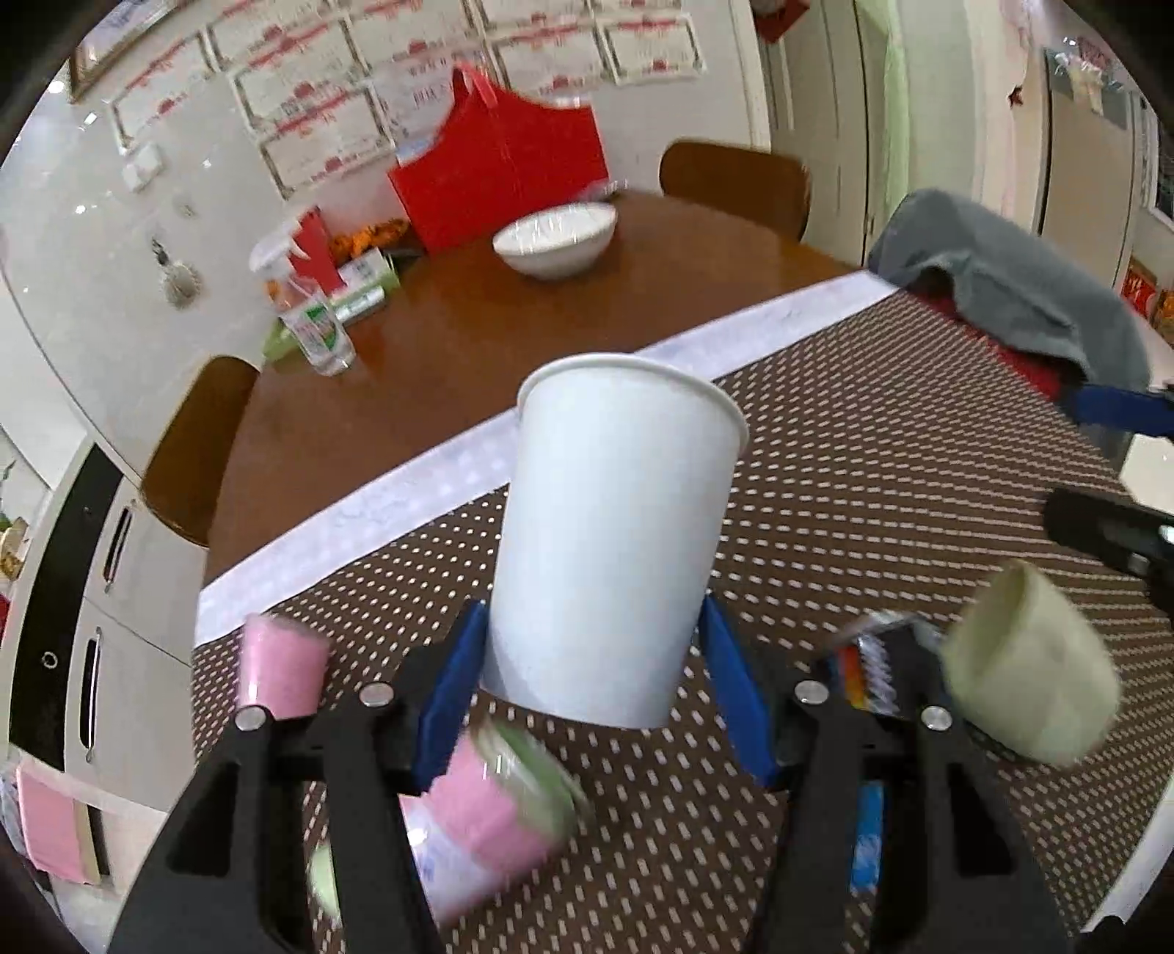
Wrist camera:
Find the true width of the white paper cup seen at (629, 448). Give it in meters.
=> I'd say 0.054 meters.
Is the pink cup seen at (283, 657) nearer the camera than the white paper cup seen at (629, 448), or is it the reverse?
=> The white paper cup is nearer the lens.
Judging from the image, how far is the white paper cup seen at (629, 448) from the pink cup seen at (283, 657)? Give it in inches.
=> Roughly 9.9 inches.
